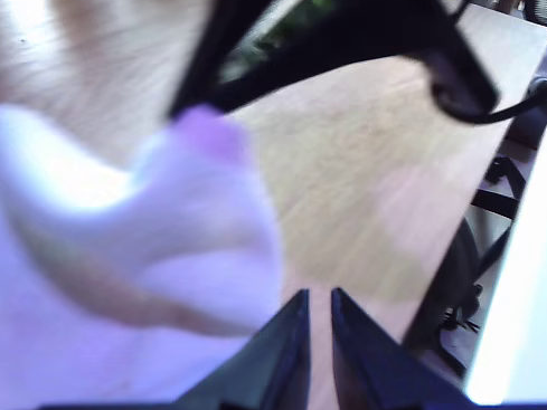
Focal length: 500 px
distance camera the surface at x=272, y=55
(a) 15.4 cm
(b) 56.2 cm
(c) 8.1 cm
(d) 29.5 cm
(a) 15.4 cm
Which one is more in the foreground, the surface at x=171, y=148 or the surface at x=503, y=82?
(a) the surface at x=171, y=148
(b) the surface at x=503, y=82
(a) the surface at x=171, y=148
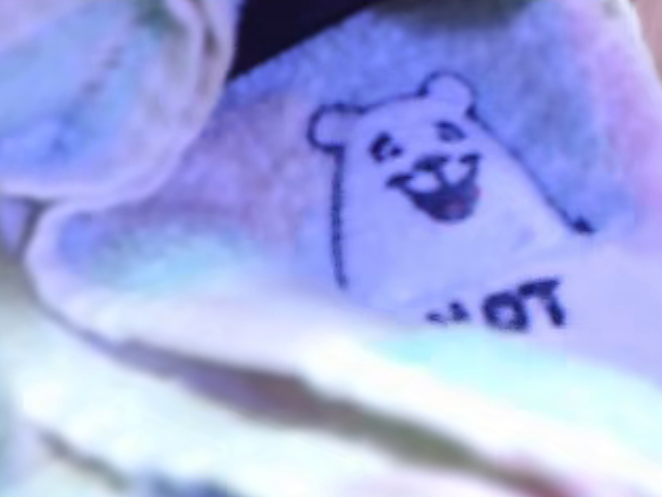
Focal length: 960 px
distance camera the surface at x=480, y=120
(a) 23.0 cm
(b) 5.6 cm
(c) 11.4 cm
(c) 11.4 cm
Which one is more in the foreground, the surface at x=590, y=272 or the surface at x=177, y=474?
(a) the surface at x=590, y=272
(b) the surface at x=177, y=474
(b) the surface at x=177, y=474
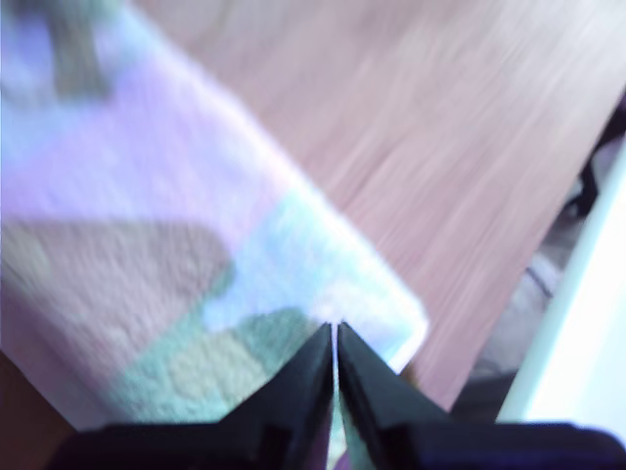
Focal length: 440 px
distance camera the surface at x=198, y=408
(a) 10.4 cm
(b) 15.9 cm
(b) 15.9 cm
Which one is more in the foreground, the surface at x=299, y=412 or the surface at x=538, y=216?
(a) the surface at x=538, y=216
(b) the surface at x=299, y=412
(b) the surface at x=299, y=412
